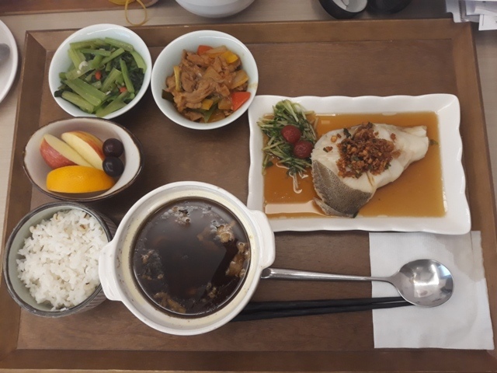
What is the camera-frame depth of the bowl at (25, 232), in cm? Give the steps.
Edges: (59, 202), (59, 316)
Actual span parallel to the image plane ~ 11.8 cm
Span in the image = 316 - 202 = 114 px
Focal length ~ 390 px
Distance = focal length * actual span / span in the image = 390 * 11.8 / 114 = 40.4 cm
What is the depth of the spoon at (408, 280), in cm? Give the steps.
Edges: (260, 277), (453, 277)
Actual span parallel to the image plane ~ 20.3 cm
Span in the image = 453 - 260 = 193 px
Distance = focal length * actual span / span in the image = 390 * 20.3 / 193 = 41.0 cm
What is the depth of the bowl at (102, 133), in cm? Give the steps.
Edges: (23, 161), (142, 161)
Actual span parallel to the image plane ~ 13.2 cm
Span in the image = 142 - 23 = 119 px
Distance = focal length * actual span / span in the image = 390 * 13.2 / 119 = 43.3 cm
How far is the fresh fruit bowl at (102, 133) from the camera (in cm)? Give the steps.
Edges: (23, 161), (142, 161)
Actual span parallel to the image plane ~ 13.2 cm
Span in the image = 142 - 23 = 119 px
Distance = focal length * actual span / span in the image = 390 * 13.2 / 119 = 43.3 cm
